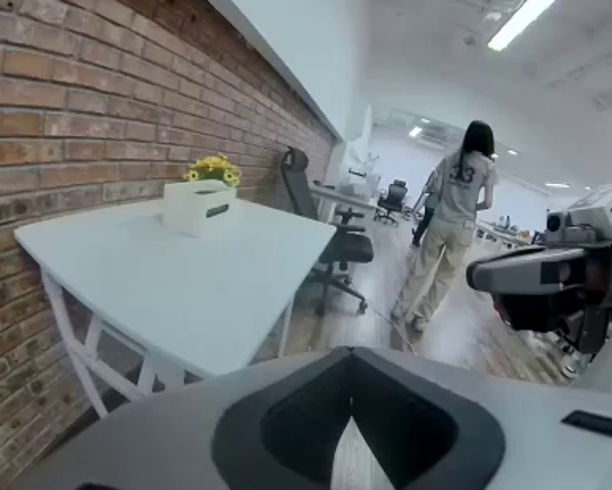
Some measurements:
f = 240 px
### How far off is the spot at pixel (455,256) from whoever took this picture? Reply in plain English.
The spot at pixel (455,256) sits about 1.49 m away.

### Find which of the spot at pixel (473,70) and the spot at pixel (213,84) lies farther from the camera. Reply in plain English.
The spot at pixel (473,70) is the more distant one.

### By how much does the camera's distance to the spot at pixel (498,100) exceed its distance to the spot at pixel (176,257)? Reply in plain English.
Close to 2.13 m.

